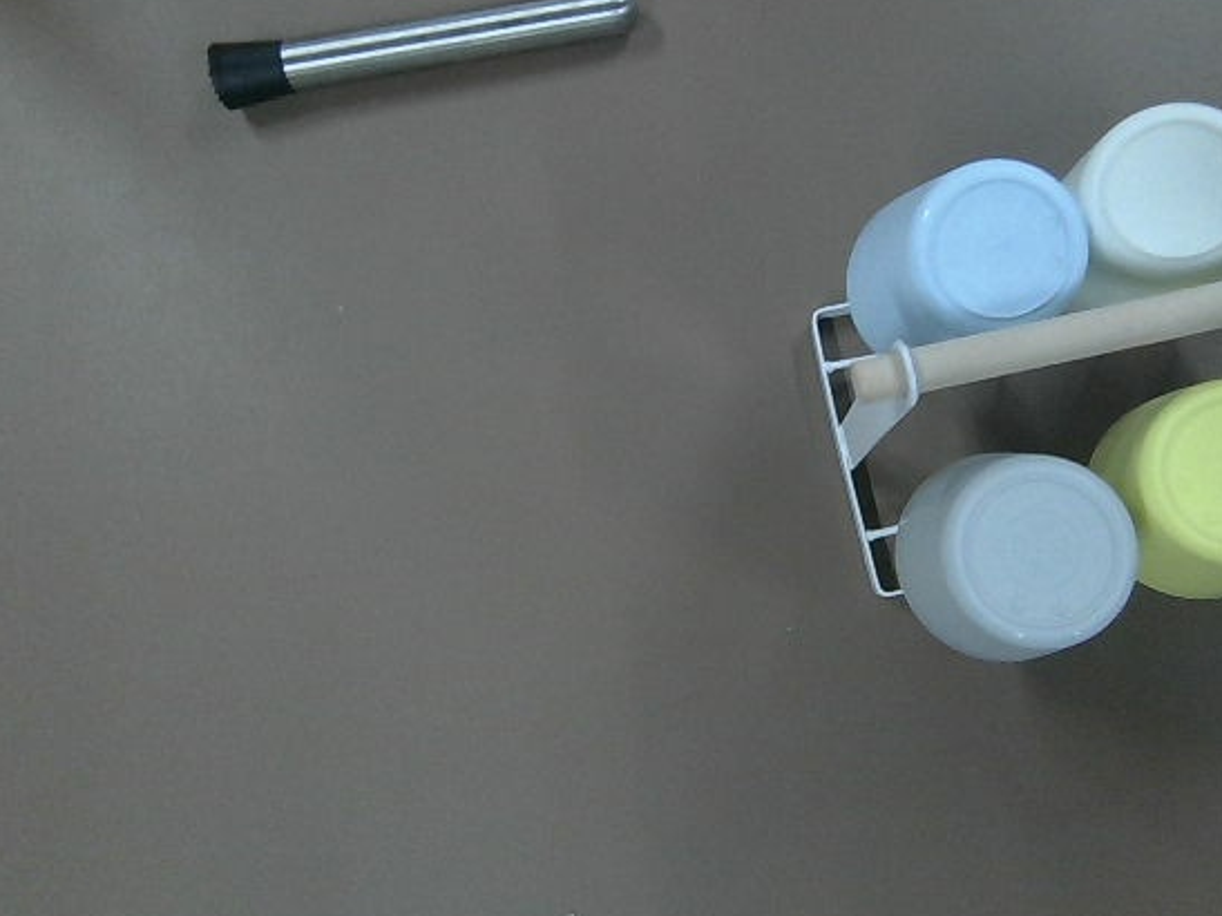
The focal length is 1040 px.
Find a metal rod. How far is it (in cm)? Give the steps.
Pixel: (416, 41)
Opposite edges: (211, 79), (636, 18)
Size in the image = sqrt((636 - 211)^2 + (79 - 18)^2) = 429 px
Actual size: about 20.6 cm
Distance from the camera = focal length * actual size / size in the image = 1040 * 20.6 / 429 = 49.9 cm
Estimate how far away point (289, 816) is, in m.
0.453
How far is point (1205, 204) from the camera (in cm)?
32.6
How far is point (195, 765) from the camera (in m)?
0.459
